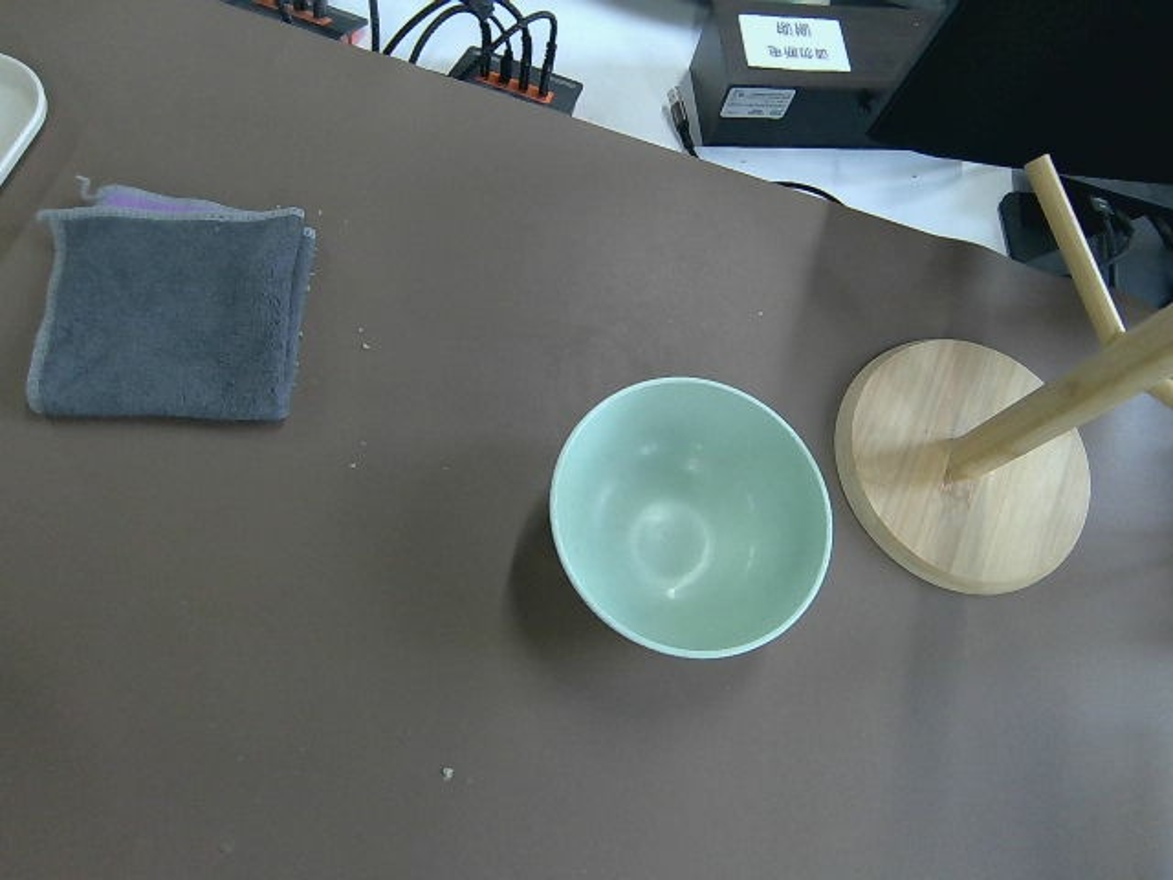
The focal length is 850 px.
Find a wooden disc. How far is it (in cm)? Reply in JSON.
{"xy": [992, 532], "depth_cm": 46.2}
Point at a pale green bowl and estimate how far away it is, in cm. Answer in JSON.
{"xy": [690, 508], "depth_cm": 44.0}
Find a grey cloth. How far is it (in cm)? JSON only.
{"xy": [176, 294], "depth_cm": 44.2}
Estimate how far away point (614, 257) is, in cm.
50.1
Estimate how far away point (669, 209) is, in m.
0.518
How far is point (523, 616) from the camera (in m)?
0.420
